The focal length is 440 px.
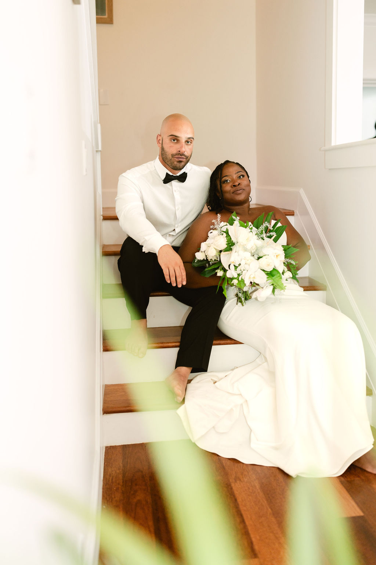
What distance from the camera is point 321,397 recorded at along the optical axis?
1.71m

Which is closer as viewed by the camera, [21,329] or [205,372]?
[21,329]

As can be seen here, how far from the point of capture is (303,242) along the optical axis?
2.35 m

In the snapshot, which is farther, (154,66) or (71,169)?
(154,66)

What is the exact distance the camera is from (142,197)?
239 cm

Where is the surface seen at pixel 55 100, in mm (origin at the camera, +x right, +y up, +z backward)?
(-257, 354, -860)

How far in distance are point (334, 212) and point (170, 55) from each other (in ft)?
7.62

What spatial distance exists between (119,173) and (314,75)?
6.34 ft

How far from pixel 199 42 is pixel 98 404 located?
3.36 metres

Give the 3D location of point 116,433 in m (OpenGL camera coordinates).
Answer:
(-0.31, -0.66, -1.94)

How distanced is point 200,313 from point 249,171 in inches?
94.1

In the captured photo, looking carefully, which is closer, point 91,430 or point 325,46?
point 91,430

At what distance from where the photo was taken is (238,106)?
4.00 m

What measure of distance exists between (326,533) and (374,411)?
80 cm

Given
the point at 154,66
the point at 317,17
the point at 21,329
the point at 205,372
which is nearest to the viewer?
the point at 21,329

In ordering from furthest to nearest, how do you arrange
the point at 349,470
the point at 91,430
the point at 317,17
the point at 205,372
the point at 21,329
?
the point at 317,17 > the point at 205,372 > the point at 349,470 > the point at 91,430 > the point at 21,329

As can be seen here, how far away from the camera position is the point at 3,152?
46 cm

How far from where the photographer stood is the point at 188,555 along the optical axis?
4.35 ft

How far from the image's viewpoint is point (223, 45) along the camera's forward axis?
3.89m

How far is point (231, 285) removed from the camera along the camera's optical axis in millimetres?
2107

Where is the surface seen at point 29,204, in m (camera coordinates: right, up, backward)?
(-0.21, 0.10, -0.59)

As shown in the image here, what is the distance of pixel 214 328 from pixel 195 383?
27 cm

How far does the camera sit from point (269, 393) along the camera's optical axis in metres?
1.86
